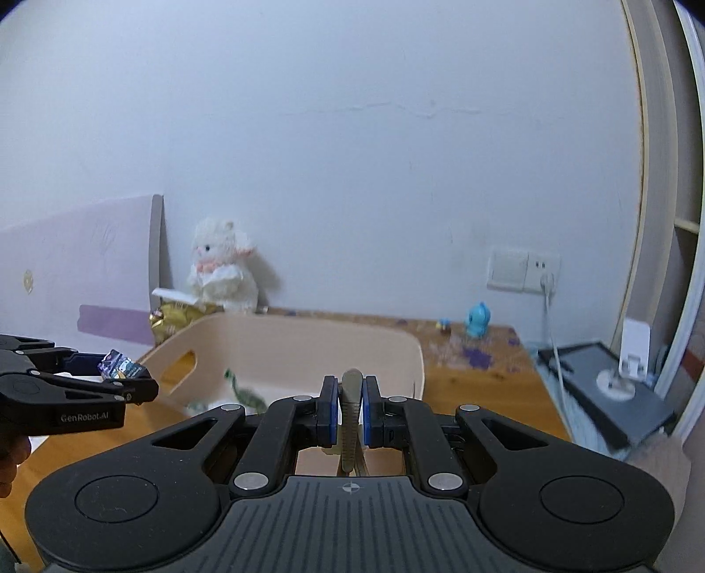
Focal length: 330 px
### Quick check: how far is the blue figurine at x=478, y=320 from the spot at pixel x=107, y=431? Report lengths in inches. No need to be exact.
approx. 26 in

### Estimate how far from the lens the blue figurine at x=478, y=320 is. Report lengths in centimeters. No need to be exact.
approx. 61 cm

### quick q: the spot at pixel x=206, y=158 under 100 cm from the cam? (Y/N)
Y

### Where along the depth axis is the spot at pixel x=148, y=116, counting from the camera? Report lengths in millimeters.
approx. 614 mm

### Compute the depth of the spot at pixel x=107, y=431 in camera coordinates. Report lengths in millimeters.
approx. 338 mm

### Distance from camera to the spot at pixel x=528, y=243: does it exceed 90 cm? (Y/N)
N

